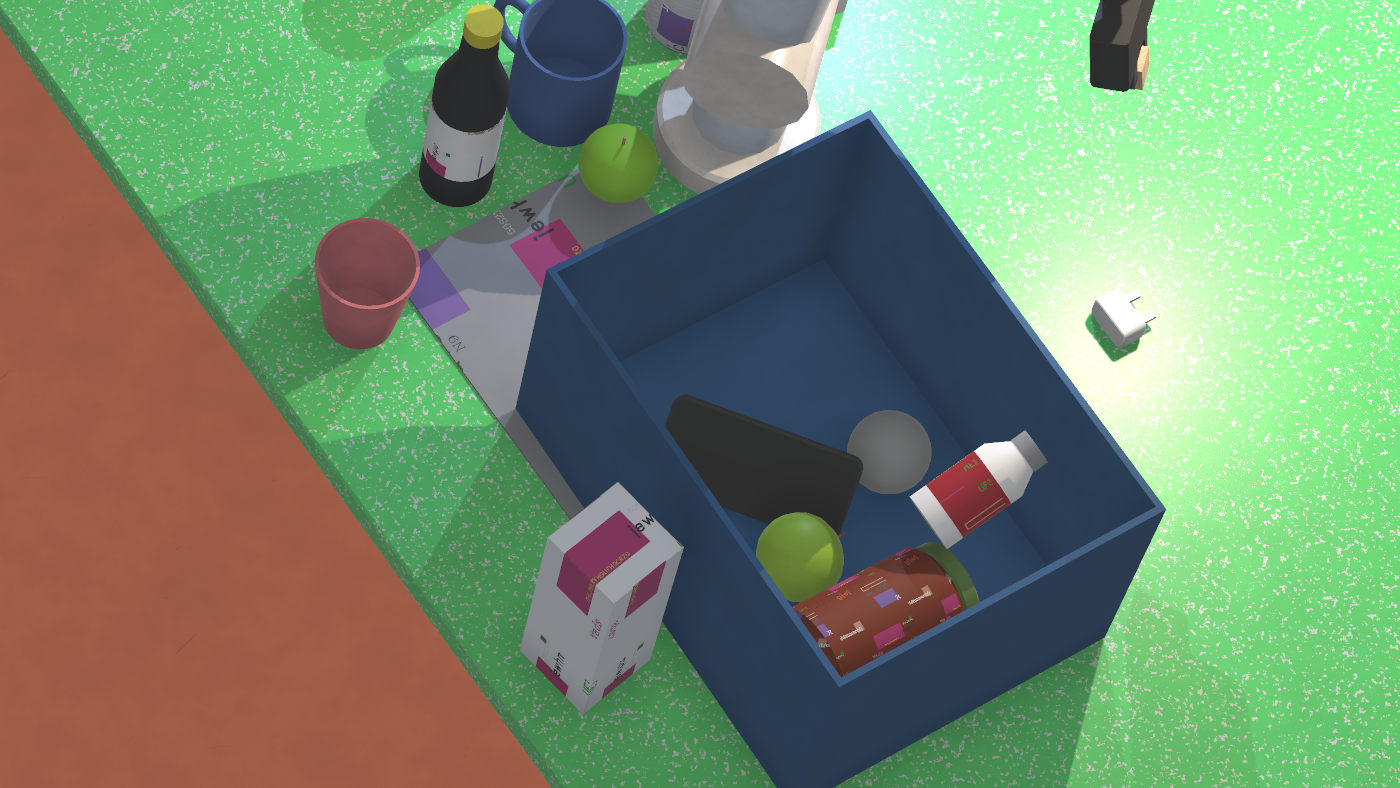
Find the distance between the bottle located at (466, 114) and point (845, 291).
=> Approximately 1.2 ft
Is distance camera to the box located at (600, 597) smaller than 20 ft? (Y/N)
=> Y
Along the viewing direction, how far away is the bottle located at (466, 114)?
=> Approximately 12.7 ft
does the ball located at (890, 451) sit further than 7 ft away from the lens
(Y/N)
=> Y
